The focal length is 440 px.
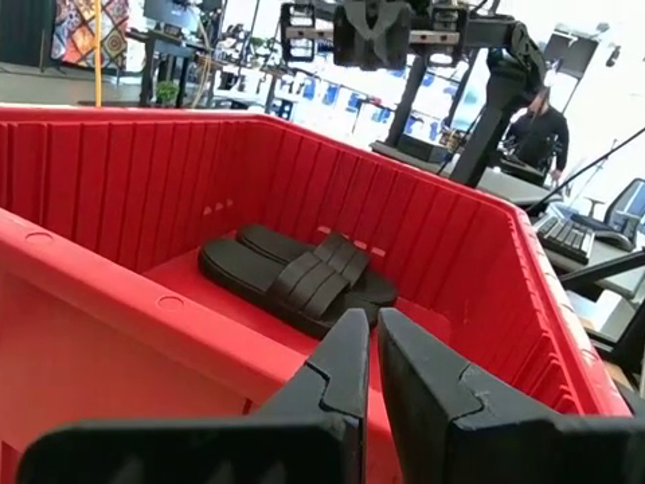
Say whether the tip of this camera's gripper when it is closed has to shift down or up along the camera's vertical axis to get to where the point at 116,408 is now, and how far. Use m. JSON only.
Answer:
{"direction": "down", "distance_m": 0.044}

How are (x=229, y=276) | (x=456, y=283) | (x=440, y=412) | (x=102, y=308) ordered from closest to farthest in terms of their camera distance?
(x=440, y=412) < (x=102, y=308) < (x=229, y=276) < (x=456, y=283)

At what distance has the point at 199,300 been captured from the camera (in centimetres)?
52.3

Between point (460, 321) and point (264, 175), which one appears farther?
point (264, 175)

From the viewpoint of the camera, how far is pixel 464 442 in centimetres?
5.6

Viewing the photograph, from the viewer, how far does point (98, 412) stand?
173 millimetres

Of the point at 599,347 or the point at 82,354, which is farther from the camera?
the point at 599,347

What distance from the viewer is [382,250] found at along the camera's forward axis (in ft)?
2.270

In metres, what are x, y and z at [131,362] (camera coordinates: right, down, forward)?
(-0.070, 0.044, 0.159)

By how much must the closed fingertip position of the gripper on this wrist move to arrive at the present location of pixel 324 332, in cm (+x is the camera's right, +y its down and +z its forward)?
(-0.9, 8.8, 40.9)

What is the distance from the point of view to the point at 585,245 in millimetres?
1115

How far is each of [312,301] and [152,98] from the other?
4593mm

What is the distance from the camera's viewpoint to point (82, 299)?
0.494 feet

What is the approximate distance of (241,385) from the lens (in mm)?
134

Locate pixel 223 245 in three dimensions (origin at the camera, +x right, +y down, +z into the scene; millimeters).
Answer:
(-137, 5, 608)

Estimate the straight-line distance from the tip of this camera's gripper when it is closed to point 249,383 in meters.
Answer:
0.048

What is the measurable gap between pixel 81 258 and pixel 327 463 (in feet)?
0.504

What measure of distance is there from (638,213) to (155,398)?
18.988 feet

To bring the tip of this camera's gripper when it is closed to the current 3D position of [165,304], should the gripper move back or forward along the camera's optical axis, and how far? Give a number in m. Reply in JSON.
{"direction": "forward", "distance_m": 0.038}

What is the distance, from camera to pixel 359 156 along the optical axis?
2.188 ft

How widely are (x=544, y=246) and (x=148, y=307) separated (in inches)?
43.24

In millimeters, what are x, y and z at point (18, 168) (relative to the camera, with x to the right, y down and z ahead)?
(-230, -55, 330)

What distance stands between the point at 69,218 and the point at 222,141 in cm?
25.2

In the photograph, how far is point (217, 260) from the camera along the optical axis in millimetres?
572

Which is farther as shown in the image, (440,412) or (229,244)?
(229,244)

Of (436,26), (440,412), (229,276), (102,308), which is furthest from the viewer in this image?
(229,276)

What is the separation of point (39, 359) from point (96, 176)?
267 mm
